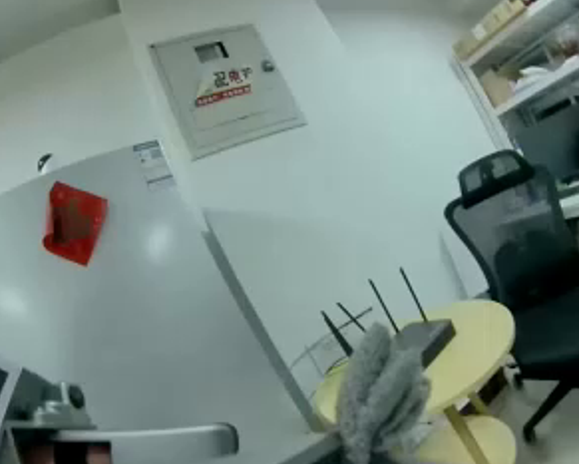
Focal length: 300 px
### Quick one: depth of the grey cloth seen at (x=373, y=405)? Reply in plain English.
Seen from the camera, the grey cloth seen at (x=373, y=405) lies at a depth of 92 millimetres.

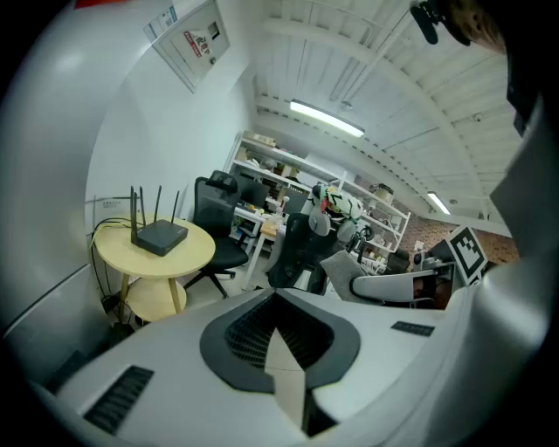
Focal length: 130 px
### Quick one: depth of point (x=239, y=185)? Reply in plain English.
Seen from the camera, point (x=239, y=185) lies at a depth of 2090 millimetres.

